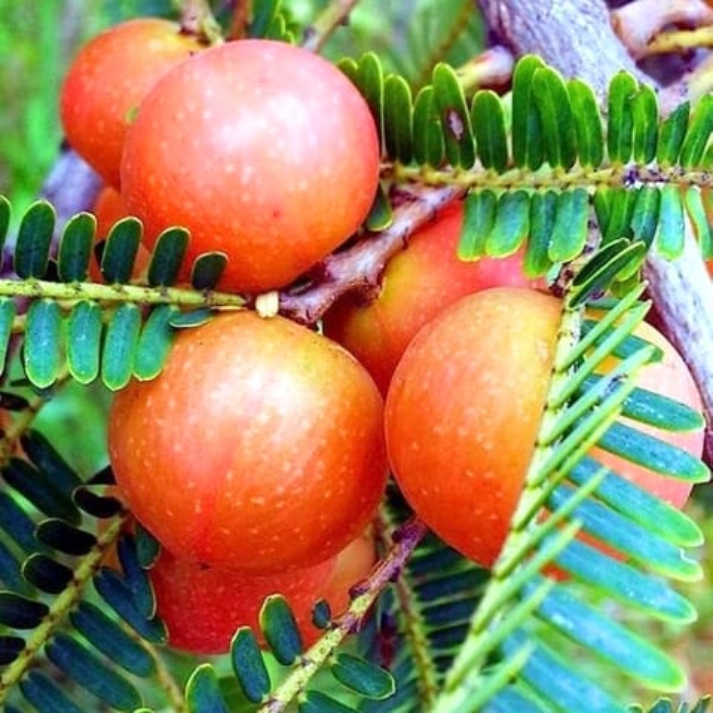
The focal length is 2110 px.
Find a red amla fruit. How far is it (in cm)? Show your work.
Pixel: (495, 413)
Edges: (391, 461), (661, 339)
Apparent size = sqrt((661 - 391)^2 + (461 - 339)^2) = 296 px
Real size ≈ 2.8 cm
Depth = focal length * real size / apparent size = 2110 * 2.8 / 296 = 20.0 cm
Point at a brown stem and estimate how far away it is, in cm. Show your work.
Pixel: (366, 256)
Edges: (291, 318), (456, 186)
Apparent size = sqrt((456 - 291)^2 + (318 - 186)^2) = 211 px
Real size ≈ 2.3 cm
Depth = focal length * real size / apparent size = 2110 * 2.3 / 211 = 23.0 cm
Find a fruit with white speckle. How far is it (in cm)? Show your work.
Pixel: (251, 444)
Edges: (109, 444), (382, 447)
Apparent size = sqrt((382 - 109)^2 + (447 - 444)^2) = 273 px
Real size ≈ 2.7 cm
Depth = focal length * real size / apparent size = 2110 * 2.7 / 273 = 20.9 cm
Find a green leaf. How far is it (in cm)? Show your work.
Pixel: (609, 640)
Edges: (529, 587), (682, 685)
Apparent size = sqrt((682 - 529)^2 + (685 - 587)^2) = 182 px
Real size ≈ 1.5 cm
Depth = focal length * real size / apparent size = 2110 * 1.5 / 182 = 17.4 cm
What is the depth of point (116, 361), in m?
0.211
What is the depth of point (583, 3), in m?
0.240
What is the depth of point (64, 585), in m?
0.235
